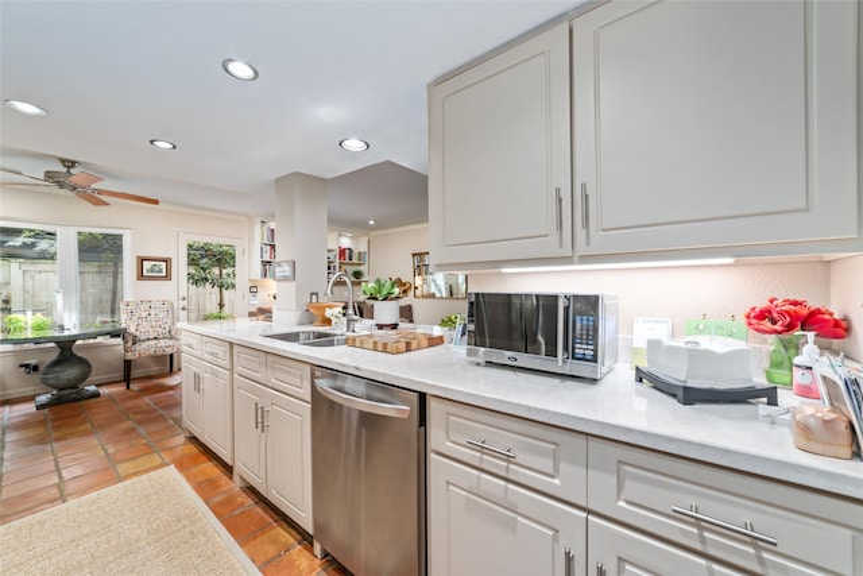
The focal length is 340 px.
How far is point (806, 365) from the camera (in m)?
0.986
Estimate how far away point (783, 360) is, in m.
1.076
